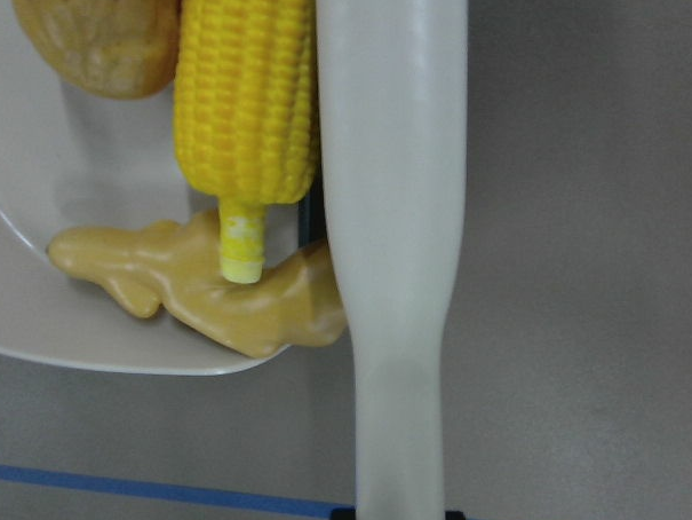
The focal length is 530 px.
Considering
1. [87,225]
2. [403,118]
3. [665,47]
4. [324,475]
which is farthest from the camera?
[324,475]

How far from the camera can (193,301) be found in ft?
0.667

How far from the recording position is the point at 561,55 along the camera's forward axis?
0.189 metres

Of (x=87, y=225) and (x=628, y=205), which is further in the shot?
(x=87, y=225)

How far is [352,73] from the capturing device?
12.2 cm

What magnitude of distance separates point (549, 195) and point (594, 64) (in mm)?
49

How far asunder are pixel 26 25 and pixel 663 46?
212 millimetres

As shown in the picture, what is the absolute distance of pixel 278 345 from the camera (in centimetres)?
20.9

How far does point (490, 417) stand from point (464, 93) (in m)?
0.161

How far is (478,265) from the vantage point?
0.714 feet

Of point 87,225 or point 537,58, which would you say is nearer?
point 537,58

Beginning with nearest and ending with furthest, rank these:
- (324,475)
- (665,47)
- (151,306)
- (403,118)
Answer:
(403,118) < (665,47) < (151,306) < (324,475)

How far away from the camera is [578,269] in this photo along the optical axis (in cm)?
21.2

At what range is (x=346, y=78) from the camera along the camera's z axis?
12.3 centimetres

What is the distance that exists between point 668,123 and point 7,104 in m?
0.265

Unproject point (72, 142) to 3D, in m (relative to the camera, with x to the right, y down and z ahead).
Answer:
(-0.116, -0.050, 0.226)

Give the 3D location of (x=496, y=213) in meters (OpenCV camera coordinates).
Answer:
(0.060, -0.018, 0.210)

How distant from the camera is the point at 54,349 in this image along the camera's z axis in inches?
8.02

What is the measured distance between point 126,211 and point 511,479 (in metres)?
0.213

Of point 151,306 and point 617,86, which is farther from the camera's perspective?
point 151,306

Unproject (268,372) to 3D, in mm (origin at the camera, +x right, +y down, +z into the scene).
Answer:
(-36, 53, 249)

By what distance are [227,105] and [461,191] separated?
78 millimetres

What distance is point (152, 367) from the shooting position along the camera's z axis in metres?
0.205
